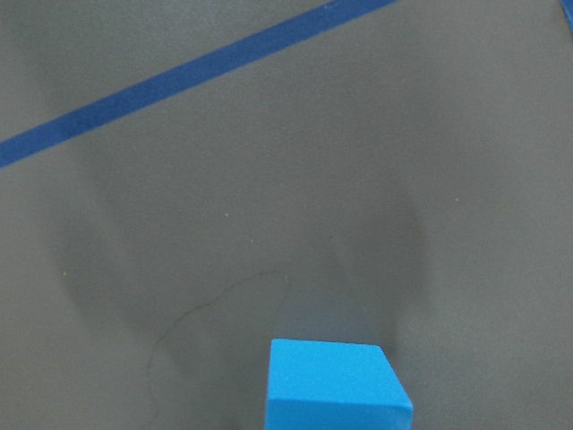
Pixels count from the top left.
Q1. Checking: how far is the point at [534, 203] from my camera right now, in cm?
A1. 18.1 cm

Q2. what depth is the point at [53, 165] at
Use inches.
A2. 7.1 in

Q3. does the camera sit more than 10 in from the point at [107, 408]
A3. no

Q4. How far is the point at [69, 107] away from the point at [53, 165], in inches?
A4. 1.0 in

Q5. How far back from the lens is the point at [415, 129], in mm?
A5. 178 mm

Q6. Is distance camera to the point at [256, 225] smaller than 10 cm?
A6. no

